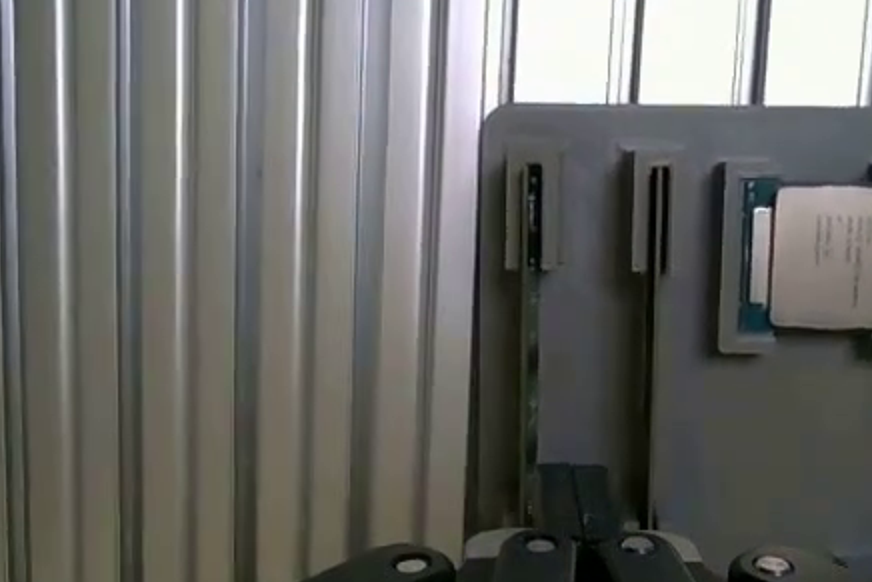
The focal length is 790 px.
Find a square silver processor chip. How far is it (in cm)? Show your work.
Location: (839, 235)
Edges: (833, 328), (839, 186)
Size in pixels = √((839 - 833)² + (328 - 186)²) = 142 px
Actual size ≈ 4.2 cm
Distance = focal length · actual size / size in pixels = 790 · 4.2 / 142 = 23.4 cm
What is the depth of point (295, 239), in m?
0.259
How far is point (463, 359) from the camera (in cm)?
26.1
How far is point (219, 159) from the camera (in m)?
0.257
